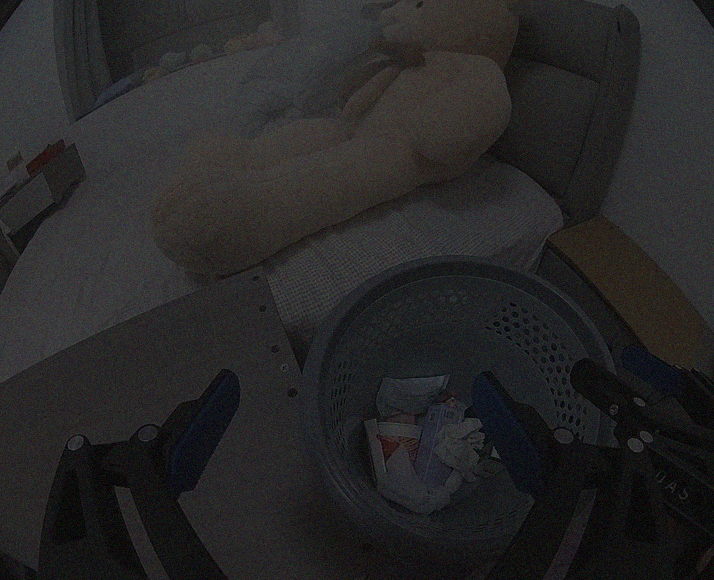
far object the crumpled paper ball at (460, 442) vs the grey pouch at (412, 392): grey pouch
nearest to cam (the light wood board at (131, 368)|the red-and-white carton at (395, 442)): light wood board
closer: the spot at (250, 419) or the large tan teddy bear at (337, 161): spot at (250, 419)
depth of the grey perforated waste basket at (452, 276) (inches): 11
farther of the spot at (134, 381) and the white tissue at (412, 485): white tissue at (412, 485)
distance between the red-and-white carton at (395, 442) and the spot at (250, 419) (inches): 8
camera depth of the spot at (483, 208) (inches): 23
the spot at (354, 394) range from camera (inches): 12
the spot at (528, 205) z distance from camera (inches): 23
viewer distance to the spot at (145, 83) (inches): 41
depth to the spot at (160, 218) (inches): 13
